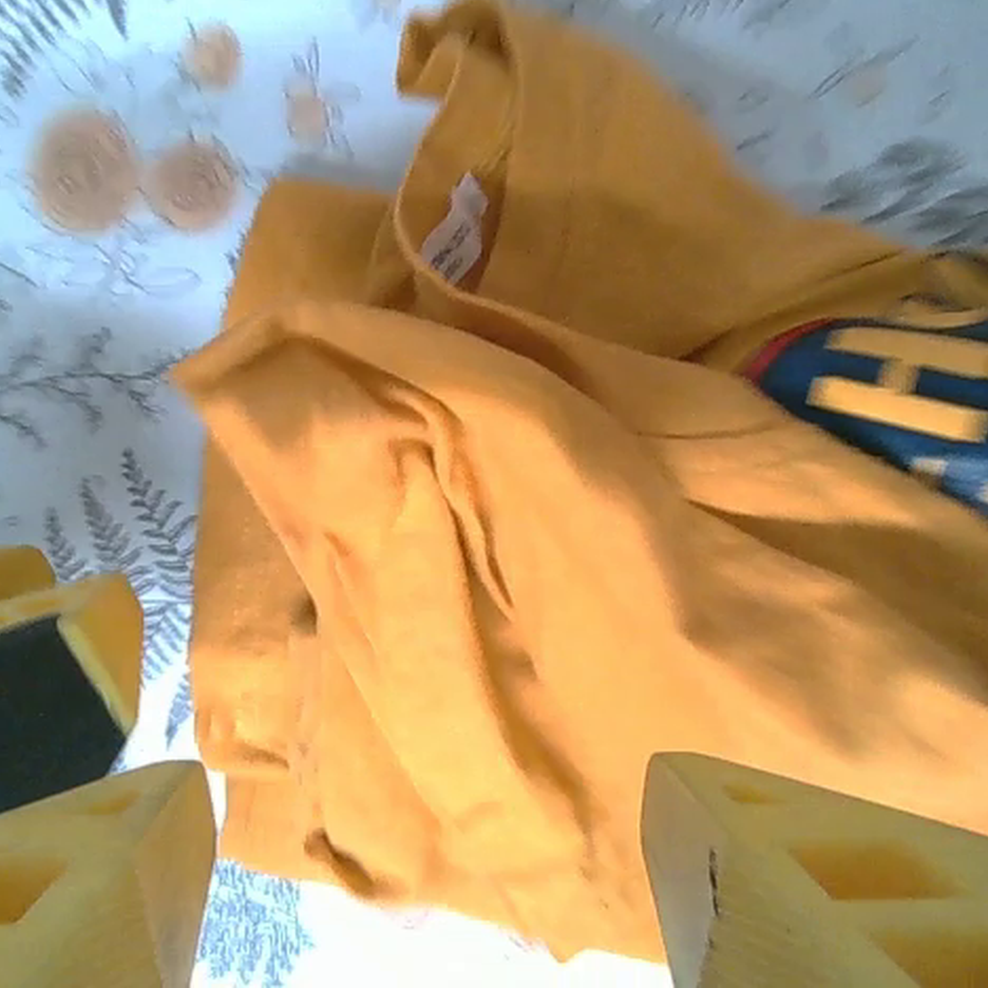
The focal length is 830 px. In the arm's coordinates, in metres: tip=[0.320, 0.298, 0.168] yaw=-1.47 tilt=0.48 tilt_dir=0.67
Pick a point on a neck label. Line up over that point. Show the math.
Neck label: at (457, 239)
Where the gripper would land: (540, 619)
Offset right in the picture ~ -0.020 m
Offset up in the picture ~ 0.089 m
Picture right, in the arm's axes = (cos(yaw), sin(yaw)) = (cos(-1.47), sin(-1.47)) = (0.101, -0.995)
Picture up, in the arm's axes = (-sin(yaw), cos(yaw)) = (0.995, 0.101)
Move = offset right * picture right + offset up * picture up = -0.020 * (0.101, -0.995) + 0.089 * (0.995, 0.101) = (0.087, 0.029) m
Goal = tip + move = (0.320, 0.298) + (0.087, 0.029) = (0.407, 0.327) m
Length of the move = sqrt(0.087**2 + 0.029**2) = 0.092 m
Lined up to begin with (within 0.02 m)? 0.092 >= 0.02, so no
